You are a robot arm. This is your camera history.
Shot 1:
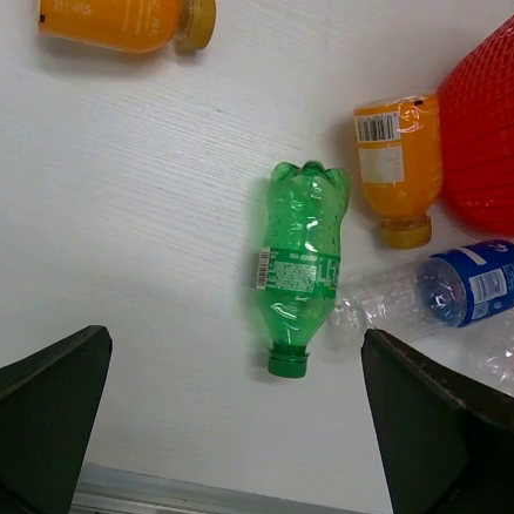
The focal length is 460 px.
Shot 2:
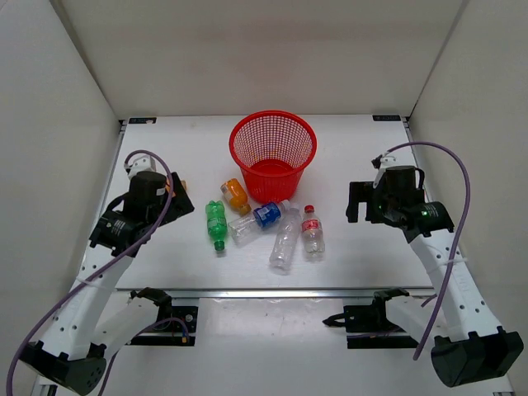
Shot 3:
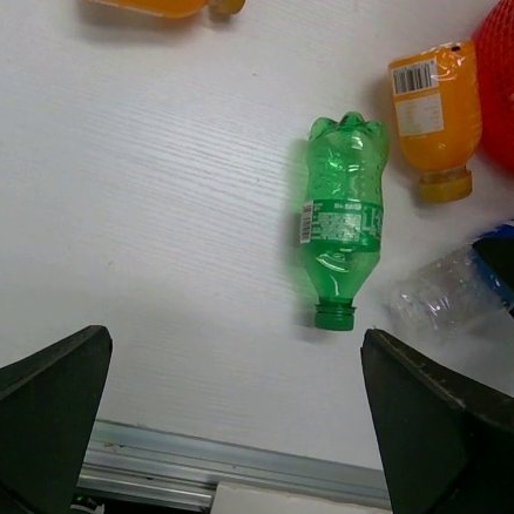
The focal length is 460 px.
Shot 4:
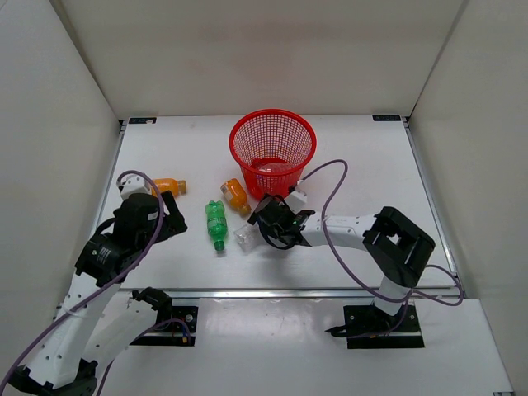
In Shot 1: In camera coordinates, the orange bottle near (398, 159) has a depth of 13.2 inches.
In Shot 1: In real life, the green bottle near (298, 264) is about 6.2 inches long.
